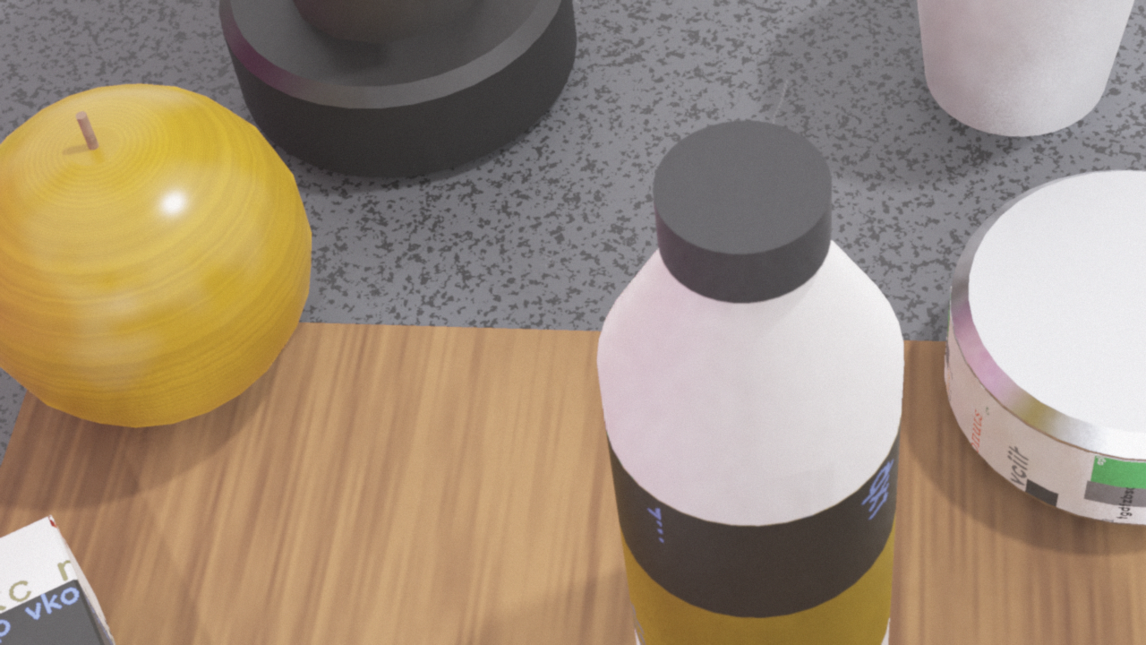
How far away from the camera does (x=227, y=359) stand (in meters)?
0.47

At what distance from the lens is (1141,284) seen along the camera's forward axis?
18.19 inches

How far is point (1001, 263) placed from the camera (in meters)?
0.47

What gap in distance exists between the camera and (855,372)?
1.164 feet

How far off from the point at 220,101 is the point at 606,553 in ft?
0.63

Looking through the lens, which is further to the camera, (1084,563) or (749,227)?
(1084,563)

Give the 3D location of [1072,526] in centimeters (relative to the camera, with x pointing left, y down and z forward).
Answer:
(-11.5, 4.7, 46.5)

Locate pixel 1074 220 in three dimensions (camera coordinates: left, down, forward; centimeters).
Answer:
(-11.9, -2.4, 47.6)

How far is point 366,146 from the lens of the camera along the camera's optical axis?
54.0 centimetres

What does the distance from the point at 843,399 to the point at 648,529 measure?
53 mm

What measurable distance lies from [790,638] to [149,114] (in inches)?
7.60

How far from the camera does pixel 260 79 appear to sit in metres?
0.54

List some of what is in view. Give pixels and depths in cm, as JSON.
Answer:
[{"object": "bottle", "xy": [753, 407], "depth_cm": 34.9}]

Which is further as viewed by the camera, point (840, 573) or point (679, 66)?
point (679, 66)

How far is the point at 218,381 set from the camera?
1.555 ft

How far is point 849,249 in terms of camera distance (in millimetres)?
523

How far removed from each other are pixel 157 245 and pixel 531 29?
5.24 inches

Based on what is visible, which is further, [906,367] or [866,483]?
[906,367]
